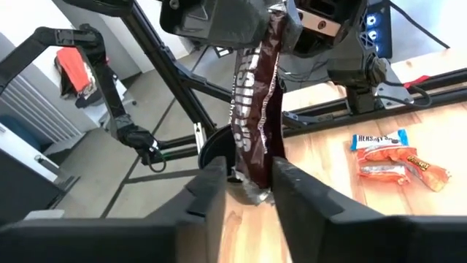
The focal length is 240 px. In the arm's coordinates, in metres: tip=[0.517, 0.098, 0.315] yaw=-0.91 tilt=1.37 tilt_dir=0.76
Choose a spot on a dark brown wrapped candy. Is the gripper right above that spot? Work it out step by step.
Dark brown wrapped candy: pixel (255, 109)
Where the gripper would land: (254, 170)
Offset right in the picture: about 0.011 m
Offset up in the picture: about 0.009 m
Picture right, in the arm's axes = (cos(yaw), sin(yaw)) = (cos(-0.91), sin(-0.91)) = (0.614, -0.790)
Picture up, in the arm's axes = (-sin(yaw), cos(yaw)) = (0.790, 0.614)
Move = offset right * picture right + offset up * picture up = 0.011 * (0.614, -0.790) + 0.009 * (0.790, 0.614) = (0.014, -0.003) m
New position = tip + move = (0.517, 0.098) + (0.014, -0.003) = (0.531, 0.095) m
Distance to move = sqrt(0.014^2 + (-0.003)^2) = 0.014 m
Lined up (within 0.02 m)? 0.014 < 0.02, so yes
